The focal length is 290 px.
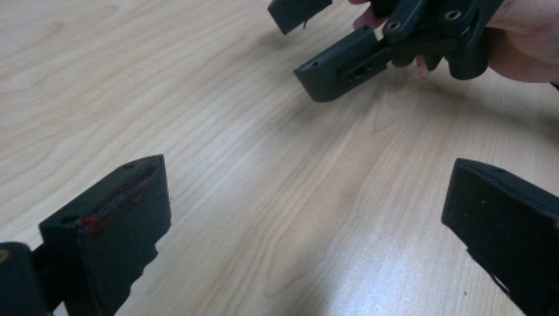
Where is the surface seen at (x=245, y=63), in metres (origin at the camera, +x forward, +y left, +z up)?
(0.217, 0.026, 0.072)

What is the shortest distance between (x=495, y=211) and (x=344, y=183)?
9.8 centimetres

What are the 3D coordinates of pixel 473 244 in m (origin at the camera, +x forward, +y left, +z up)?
(0.079, -0.054, -0.024)

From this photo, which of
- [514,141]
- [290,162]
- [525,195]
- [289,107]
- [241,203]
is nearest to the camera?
[525,195]

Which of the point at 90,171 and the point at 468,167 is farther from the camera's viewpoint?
the point at 90,171

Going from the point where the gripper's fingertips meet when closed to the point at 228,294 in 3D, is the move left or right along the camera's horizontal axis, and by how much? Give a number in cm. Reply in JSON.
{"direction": "left", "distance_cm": 3.2}

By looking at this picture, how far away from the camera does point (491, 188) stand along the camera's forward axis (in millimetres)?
73

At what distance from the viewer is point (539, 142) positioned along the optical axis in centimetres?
22.4

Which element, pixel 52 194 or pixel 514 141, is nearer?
pixel 52 194

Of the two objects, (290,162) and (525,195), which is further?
(290,162)

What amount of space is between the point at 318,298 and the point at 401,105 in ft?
0.521

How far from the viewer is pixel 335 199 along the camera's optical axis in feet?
0.528

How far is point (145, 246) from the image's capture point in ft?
0.247

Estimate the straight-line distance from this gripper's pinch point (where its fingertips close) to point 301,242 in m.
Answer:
0.045

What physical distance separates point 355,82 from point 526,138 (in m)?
0.183

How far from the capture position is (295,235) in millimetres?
145

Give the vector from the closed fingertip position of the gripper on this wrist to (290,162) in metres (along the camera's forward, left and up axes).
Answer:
(0.057, 0.003, 0.005)

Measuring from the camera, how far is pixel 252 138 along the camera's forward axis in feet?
0.577

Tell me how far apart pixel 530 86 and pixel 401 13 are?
0.794ft

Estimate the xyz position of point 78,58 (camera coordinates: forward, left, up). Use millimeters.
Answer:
(188, 133, 66)

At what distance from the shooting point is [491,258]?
0.244 feet

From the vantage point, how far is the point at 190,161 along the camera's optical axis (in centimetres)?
15.9

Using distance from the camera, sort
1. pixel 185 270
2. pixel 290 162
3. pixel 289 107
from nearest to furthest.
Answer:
pixel 185 270
pixel 290 162
pixel 289 107

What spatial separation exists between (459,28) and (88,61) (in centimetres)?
21.1

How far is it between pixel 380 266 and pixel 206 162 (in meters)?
0.106

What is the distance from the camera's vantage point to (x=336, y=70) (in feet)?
0.437

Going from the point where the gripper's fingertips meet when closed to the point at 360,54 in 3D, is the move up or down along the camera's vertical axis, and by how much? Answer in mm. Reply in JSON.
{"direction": "up", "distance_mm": 55}
